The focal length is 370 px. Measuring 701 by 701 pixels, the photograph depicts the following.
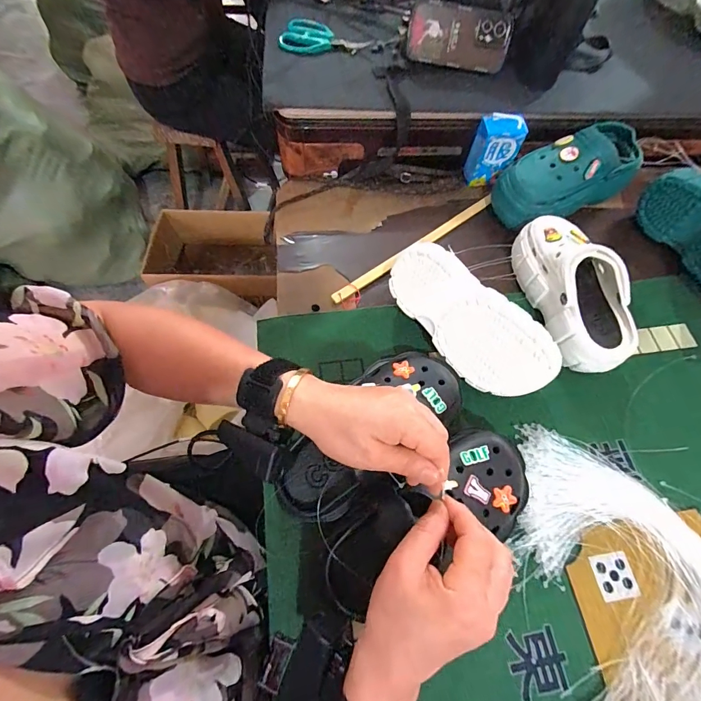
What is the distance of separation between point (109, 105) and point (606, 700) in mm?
1926

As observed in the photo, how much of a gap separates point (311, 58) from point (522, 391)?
2.051 ft

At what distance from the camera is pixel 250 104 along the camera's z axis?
872 millimetres

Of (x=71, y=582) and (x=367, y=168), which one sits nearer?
(x=71, y=582)

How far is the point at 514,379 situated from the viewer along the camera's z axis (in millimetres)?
447

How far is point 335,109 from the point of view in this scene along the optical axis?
0.582 meters

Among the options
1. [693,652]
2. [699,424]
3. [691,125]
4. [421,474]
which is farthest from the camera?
[691,125]

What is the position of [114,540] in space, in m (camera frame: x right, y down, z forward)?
(-0.158, 0.127, 0.250)

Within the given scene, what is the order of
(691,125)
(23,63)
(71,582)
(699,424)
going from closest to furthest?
(71,582) → (699,424) → (691,125) → (23,63)

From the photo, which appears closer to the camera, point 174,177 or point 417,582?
point 417,582

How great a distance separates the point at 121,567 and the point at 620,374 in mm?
602

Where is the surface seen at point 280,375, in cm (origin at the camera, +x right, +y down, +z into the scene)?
(-5.5, 2.0, 29.5)

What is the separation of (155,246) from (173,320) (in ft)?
3.229

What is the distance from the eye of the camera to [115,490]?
0.909 ft

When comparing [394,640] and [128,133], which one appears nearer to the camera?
[394,640]

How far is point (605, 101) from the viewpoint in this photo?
0.638 metres

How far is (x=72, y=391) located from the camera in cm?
29.1

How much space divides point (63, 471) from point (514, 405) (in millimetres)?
466

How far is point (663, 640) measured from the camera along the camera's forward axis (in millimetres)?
383

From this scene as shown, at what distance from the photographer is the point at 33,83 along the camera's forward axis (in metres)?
1.759

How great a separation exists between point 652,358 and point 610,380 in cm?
7.7

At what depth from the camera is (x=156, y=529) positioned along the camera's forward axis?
283mm

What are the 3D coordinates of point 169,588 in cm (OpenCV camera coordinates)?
(-12.8, 16.8, 26.3)
